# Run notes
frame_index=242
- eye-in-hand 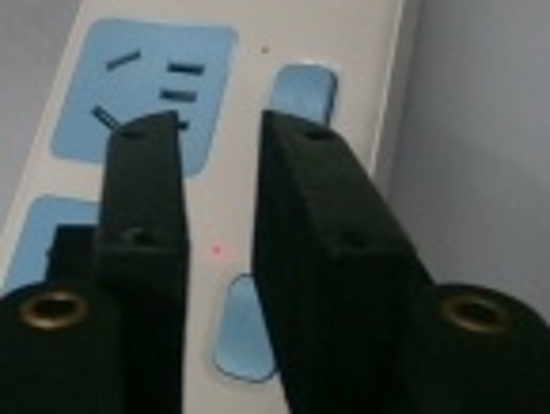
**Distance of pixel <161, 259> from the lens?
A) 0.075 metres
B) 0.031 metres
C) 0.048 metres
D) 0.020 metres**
A

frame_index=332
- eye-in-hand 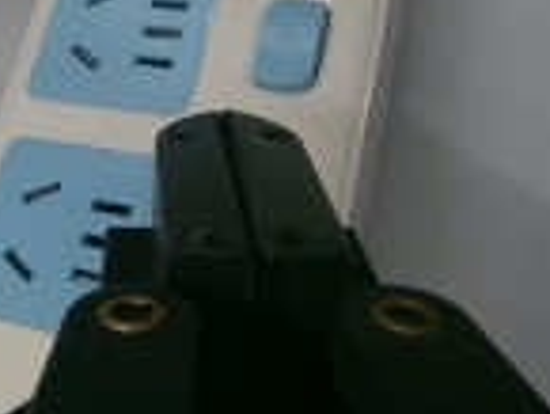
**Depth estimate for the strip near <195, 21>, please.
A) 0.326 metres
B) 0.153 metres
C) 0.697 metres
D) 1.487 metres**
B

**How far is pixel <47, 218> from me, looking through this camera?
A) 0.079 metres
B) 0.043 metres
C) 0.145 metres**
C

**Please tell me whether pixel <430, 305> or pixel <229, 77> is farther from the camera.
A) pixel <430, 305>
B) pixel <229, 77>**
B

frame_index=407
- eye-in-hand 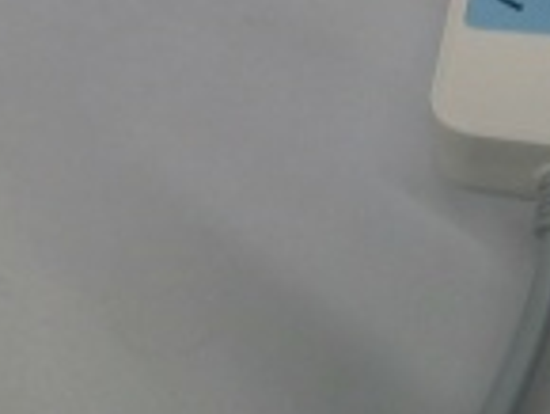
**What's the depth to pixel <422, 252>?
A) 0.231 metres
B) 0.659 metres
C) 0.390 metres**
A

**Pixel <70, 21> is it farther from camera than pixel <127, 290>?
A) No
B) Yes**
B

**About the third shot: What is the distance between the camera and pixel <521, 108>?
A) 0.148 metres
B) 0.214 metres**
B

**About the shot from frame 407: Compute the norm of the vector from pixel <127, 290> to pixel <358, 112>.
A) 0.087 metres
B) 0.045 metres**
A

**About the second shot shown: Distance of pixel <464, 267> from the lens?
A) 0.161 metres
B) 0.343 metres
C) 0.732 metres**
A

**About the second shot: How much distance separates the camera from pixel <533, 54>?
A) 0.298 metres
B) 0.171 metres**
B

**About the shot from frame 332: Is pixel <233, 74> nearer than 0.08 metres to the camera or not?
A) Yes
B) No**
B

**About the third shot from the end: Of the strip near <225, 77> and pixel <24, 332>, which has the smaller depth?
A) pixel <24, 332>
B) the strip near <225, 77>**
A

